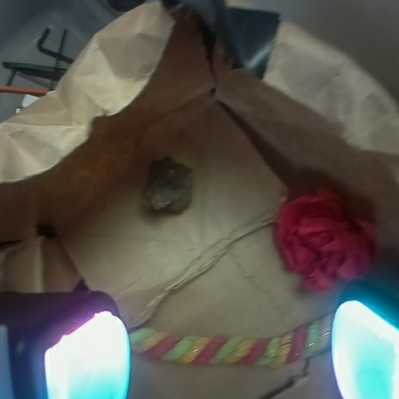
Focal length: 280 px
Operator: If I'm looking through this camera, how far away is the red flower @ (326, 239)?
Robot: Approximately 16.7 centimeters.
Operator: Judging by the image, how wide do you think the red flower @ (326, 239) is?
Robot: Approximately 5.8 centimeters.
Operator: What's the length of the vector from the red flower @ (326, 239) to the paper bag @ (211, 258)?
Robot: Approximately 8.2 centimeters.
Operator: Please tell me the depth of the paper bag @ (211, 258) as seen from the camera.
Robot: Approximately 20.7 centimeters.
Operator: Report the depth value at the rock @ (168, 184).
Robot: Approximately 18.9 centimeters.
